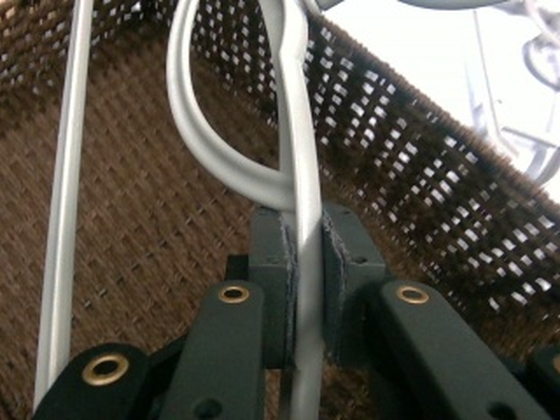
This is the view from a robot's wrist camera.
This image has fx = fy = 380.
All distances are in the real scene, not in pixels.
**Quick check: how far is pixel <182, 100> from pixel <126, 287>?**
162 millimetres

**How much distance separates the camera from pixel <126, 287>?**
250 millimetres

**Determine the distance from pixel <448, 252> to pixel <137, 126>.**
242 millimetres

